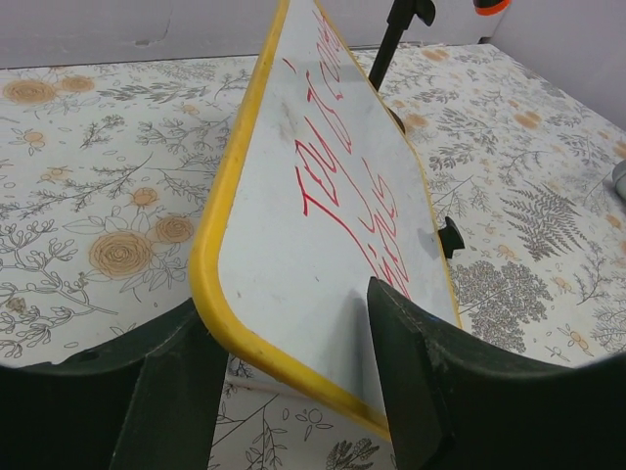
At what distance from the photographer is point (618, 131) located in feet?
2.25

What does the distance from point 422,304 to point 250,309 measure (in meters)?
0.14

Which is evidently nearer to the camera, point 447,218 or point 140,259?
point 140,259

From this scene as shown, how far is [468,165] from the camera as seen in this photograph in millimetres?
459

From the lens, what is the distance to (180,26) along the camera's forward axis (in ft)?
1.48

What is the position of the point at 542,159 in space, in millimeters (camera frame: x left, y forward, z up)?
(-329, 528, 110)

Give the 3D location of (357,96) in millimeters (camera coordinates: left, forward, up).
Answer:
(-39, 285, 106)

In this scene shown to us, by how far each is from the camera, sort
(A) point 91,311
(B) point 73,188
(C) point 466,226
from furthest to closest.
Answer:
(C) point 466,226 → (B) point 73,188 → (A) point 91,311

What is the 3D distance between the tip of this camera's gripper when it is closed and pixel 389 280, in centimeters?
5.3

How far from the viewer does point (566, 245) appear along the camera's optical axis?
1.338 ft

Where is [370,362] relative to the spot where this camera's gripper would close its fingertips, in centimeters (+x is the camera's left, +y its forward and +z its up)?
(-2.4, -1.4, -2.6)

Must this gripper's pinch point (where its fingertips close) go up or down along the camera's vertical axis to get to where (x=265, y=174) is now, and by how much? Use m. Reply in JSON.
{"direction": "up", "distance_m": 0.039}

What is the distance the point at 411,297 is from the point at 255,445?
11.5 cm

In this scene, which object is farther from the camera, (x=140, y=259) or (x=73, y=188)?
(x=73, y=188)

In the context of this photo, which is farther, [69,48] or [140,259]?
[69,48]

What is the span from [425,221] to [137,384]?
0.897ft

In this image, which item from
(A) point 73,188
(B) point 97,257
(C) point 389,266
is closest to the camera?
(C) point 389,266

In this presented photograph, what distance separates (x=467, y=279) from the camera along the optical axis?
33.2 centimetres

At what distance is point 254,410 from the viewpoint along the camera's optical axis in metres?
0.22

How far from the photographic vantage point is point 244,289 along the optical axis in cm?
9.8

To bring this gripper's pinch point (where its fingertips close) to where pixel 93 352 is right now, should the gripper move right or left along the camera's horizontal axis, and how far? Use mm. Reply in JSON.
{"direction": "left", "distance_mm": 41}

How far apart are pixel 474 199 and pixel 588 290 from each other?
0.14 m

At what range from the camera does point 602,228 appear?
449mm

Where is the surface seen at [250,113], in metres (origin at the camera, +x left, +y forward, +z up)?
(0.020, 0.140, 0.046)

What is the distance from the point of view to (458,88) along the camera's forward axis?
61.1cm

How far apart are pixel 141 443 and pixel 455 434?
0.180ft

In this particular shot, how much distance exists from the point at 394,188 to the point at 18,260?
0.25m
